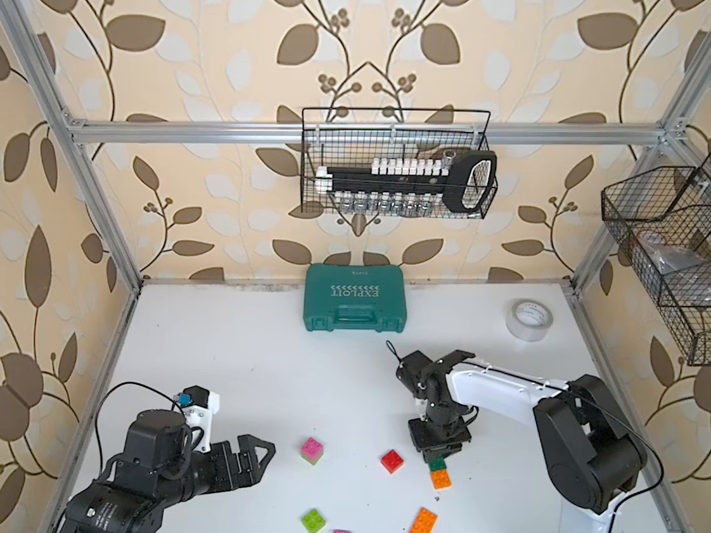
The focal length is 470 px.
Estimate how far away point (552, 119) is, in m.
0.922
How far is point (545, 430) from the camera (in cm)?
52.5
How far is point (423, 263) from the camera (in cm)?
122.7
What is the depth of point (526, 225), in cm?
112.0
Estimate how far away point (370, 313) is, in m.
1.110
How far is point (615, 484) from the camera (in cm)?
51.5
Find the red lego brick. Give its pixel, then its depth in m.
(391, 461), 0.905 m
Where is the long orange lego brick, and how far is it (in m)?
(420, 530), 0.829 m
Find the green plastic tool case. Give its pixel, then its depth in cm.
(337, 298), 114.1 cm
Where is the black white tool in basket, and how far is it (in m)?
(464, 180), 0.848 m
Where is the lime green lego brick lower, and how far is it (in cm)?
(313, 521), 83.5 cm
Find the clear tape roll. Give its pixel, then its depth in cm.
(527, 319), 114.3 cm
